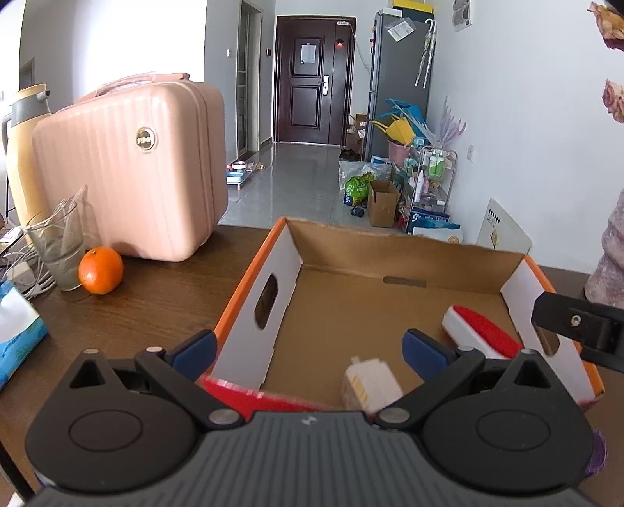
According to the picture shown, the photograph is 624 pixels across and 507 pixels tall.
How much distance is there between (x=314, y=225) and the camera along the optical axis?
13.62 inches

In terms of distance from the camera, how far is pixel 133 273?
35.0 cm

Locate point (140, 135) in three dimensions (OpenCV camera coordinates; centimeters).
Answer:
(-18.6, -13.6, 26.0)

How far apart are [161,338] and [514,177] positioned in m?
1.330

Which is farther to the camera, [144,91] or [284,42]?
[284,42]

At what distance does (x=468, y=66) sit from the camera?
1357 mm

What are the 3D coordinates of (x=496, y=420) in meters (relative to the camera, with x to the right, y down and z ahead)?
(0.043, 0.037, 0.050)

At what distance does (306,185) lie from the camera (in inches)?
110.50

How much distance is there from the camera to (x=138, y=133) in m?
0.259

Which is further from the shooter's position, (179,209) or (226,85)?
(226,85)

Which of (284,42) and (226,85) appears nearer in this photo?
(226,85)

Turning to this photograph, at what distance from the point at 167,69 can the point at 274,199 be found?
63.18 inches

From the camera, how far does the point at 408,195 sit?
1.948 metres

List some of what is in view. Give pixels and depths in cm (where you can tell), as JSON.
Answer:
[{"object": "blue packet", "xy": [16, 335]}, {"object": "pink suitcase", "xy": [129, 168], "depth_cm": 28.2}, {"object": "open cardboard box", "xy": [332, 242], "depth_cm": 35.4}, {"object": "white plug", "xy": [371, 384], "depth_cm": 19.2}, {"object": "glass", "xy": [59, 250]}]

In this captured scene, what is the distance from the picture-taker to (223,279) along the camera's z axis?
1.163 feet

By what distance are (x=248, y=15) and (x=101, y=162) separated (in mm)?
3788

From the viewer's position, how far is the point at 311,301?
32.7 centimetres

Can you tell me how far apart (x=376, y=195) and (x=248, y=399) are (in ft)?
6.598
